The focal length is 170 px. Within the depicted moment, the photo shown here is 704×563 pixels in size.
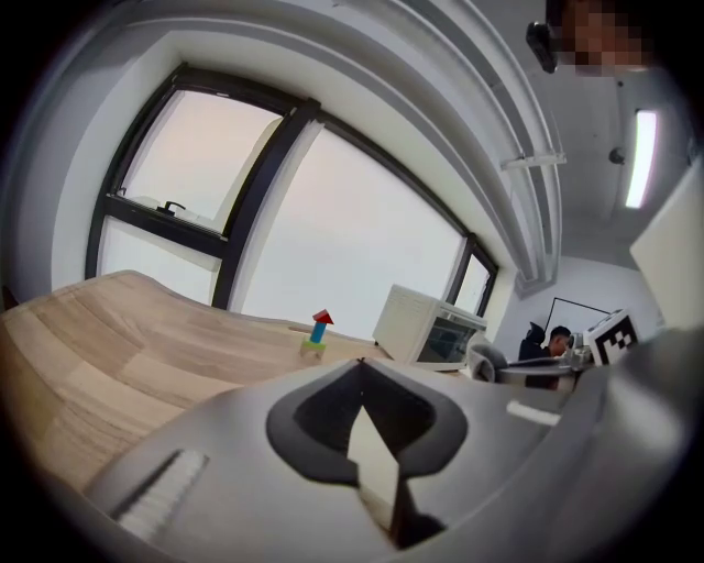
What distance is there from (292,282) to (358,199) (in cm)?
60.9

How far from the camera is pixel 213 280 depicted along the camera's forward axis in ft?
2.125

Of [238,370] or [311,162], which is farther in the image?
[311,162]

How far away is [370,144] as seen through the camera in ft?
2.686

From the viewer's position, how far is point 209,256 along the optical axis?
619 mm

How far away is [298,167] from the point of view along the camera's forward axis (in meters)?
0.752

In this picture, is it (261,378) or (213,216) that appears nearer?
(261,378)

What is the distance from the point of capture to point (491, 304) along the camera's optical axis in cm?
177.1

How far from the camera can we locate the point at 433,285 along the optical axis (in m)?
1.336

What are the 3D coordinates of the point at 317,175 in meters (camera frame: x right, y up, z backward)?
(-0.206, 0.571, -0.802)

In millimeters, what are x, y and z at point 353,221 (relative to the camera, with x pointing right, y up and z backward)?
(-9, 343, -938)

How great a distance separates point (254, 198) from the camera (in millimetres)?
618

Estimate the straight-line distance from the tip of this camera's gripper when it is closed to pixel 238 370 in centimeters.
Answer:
30.4

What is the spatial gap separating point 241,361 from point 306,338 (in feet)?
0.577

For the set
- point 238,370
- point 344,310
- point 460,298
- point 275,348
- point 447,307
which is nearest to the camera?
point 238,370

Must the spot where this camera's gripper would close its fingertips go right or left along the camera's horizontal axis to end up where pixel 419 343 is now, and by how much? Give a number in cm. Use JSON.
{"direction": "right", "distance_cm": 19.1}

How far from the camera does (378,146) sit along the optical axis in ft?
2.765

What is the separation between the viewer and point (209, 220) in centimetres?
63.1

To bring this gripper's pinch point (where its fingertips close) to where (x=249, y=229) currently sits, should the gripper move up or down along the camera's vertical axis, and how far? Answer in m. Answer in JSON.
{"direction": "up", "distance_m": 0.276}

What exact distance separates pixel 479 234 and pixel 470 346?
1.638 m

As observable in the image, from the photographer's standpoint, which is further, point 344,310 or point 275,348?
point 344,310

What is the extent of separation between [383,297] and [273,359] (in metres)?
0.868

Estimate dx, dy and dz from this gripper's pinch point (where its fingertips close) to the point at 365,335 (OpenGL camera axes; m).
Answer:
(0.065, -0.337, -1.003)

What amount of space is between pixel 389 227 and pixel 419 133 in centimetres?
57.1

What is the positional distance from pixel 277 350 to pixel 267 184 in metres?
0.683

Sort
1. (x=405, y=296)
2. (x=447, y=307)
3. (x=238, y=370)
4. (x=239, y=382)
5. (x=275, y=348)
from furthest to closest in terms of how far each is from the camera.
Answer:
1. (x=405, y=296)
2. (x=447, y=307)
3. (x=275, y=348)
4. (x=238, y=370)
5. (x=239, y=382)

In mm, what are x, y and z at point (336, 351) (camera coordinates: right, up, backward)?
(-61, -228, -501)
